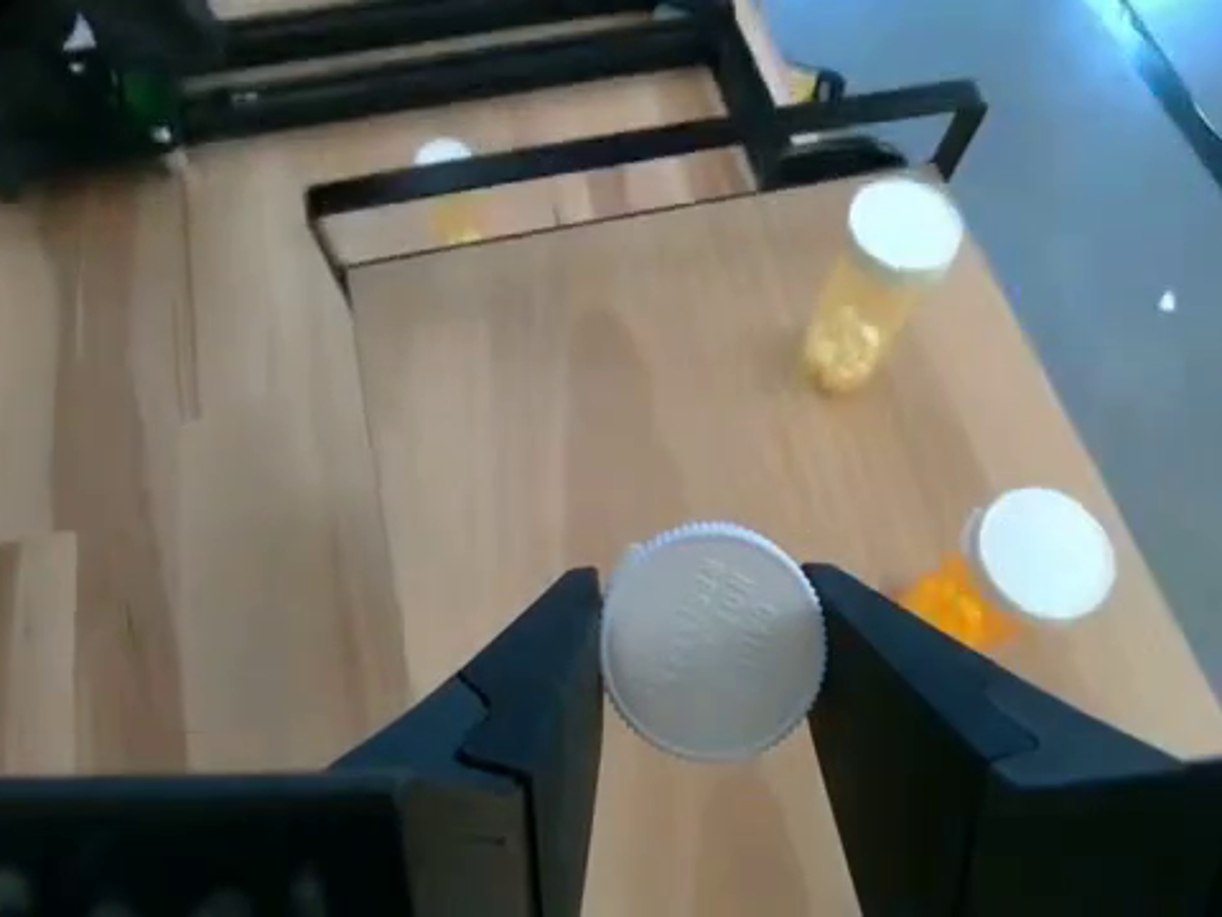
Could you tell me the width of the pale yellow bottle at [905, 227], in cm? ~2.2 cm.
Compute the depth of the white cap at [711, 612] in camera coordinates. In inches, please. ~3.6 in.
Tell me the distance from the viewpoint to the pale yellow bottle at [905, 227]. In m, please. ~0.189 m.
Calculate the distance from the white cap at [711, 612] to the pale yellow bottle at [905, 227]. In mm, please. ~132 mm.
